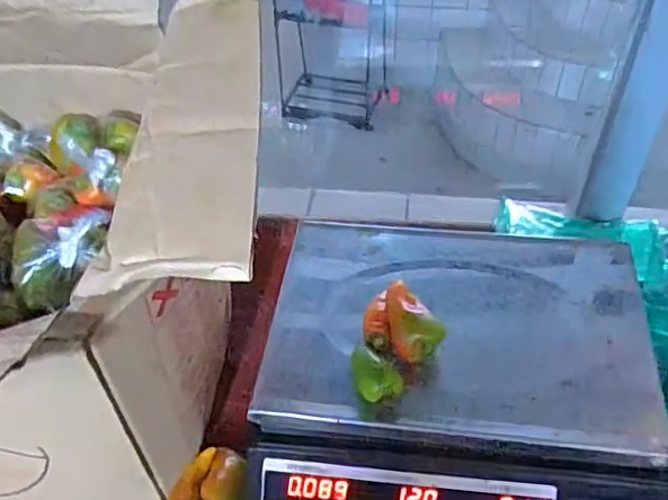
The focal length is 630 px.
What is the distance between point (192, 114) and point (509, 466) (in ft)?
1.218

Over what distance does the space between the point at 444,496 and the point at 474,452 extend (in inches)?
1.70

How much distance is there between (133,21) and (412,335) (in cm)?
37.2

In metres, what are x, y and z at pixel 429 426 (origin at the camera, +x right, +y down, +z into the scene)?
(0.079, 0.146, 0.522)

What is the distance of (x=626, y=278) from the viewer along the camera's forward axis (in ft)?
1.952

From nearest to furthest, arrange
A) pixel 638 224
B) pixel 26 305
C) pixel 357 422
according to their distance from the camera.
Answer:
pixel 26 305 → pixel 357 422 → pixel 638 224

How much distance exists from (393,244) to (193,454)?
0.277m

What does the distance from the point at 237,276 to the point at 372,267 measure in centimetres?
28.0

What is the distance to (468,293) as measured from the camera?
0.601 metres

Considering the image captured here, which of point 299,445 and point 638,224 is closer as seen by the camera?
point 299,445

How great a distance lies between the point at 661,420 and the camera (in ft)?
1.639

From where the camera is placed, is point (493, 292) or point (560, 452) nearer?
point (560, 452)

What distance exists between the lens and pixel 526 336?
565 millimetres

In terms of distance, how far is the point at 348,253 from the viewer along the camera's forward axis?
632 mm

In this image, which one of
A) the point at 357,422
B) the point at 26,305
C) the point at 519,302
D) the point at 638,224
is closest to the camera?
the point at 26,305

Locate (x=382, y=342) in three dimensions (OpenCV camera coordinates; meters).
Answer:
(0.041, 0.079, 0.537)

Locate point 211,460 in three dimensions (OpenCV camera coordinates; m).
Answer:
(-0.113, 0.193, 0.586)

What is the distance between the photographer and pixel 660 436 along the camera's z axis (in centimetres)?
49.4

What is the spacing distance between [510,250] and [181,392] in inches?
13.51

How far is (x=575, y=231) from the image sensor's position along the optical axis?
2.475 ft

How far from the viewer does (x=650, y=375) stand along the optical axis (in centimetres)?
52.4

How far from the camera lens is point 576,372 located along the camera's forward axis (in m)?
0.534

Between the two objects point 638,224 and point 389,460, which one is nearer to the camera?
point 389,460
